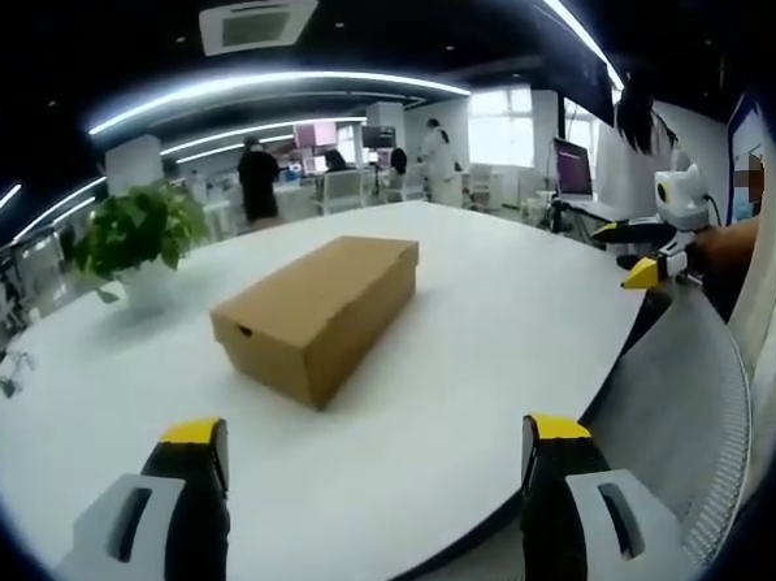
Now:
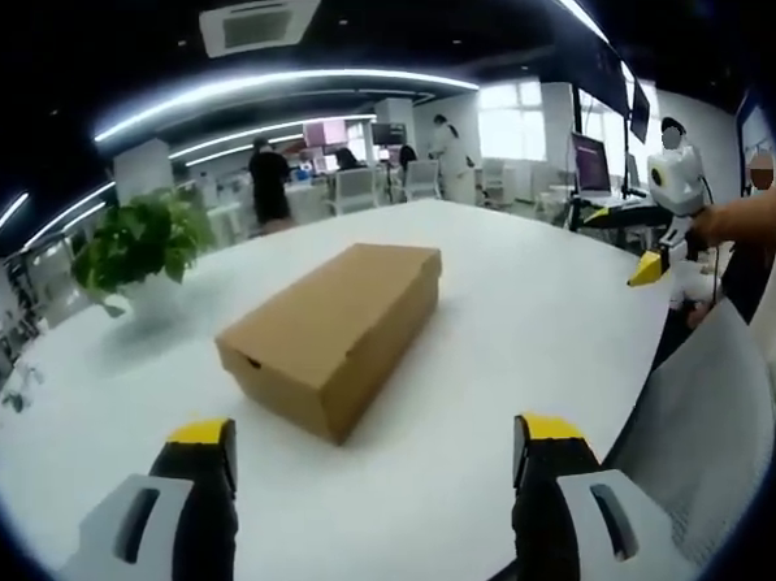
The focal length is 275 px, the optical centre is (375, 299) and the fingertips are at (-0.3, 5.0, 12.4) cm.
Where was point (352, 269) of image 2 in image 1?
[337, 256]
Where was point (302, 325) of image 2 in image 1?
[289, 299]
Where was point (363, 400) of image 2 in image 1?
[343, 371]
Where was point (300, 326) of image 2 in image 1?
[288, 300]
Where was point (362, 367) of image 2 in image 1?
[342, 336]
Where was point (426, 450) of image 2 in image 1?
[402, 417]
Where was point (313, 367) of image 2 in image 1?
[298, 331]
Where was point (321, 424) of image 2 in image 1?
[303, 388]
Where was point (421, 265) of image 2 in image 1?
[400, 254]
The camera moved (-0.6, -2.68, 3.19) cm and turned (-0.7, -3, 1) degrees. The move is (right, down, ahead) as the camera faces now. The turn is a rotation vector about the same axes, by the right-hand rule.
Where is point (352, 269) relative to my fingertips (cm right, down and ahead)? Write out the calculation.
In image 1: (337, 256)
Lens distortion: small
Without the rotation = (337, 256) rotated by (0.7, 3, -1) degrees = (351, 253)
Disparity in y = 253 - 269 = -16 px
Pixels from centre = 253 - 299 = -46 px
Depth = (focal length * move down - pixels from centre * move ahead) / disparity = (275 * (-2.68) - (-46) * 3.19) / (-16) = (-737 - (-146.74)) / (-16) = -590.26 / (-16) = 36.9 cm
Right of the camera = (x - centre x) * depth / focal length = (352 - 375) * 36.9 / 275 = -3.1 cm
Down from the camera = (y - centre y) * depth / focal length = (269 - 299) * 36.9 / 275 = -4.0 cm
Offset = (right, down, depth) - fingertips = (-3.1, -4.0, 36.9) - (-0.3, 5.0, 12.4) = (-2.8, -9.0, 24.5) cm
Would the fingertips close on that exact spot? no
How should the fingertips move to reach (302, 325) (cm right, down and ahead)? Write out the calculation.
In image 1: (289, 299)
Lens distortion: small
Without the rotation = (289, 299) rotated by (0.7, 3, -1) degrees = (305, 297)
Disparity in y = 297 - 325 = -28 px
Pixels from centre = 297 - 299 = -2 px
Depth = (focal length * move down - pixels from centre * move ahead) / disparity = (275 * (-2.68) - (-2) * 3.19) / (-28) = (-737 - (-6.38)) / (-28) = -730.62 / (-28) = 26.1 cm
Right of the camera: about -7.1 cm
Down from the camera: about 2.5 cm
Offset = (right, down, depth) - fingertips = (-7.1, 2.5, 26.1) - (-0.3, 5.0, 12.4) = (-6.8, -2.5, 13.7) cm
Would the fingertips close on that exact spot? no
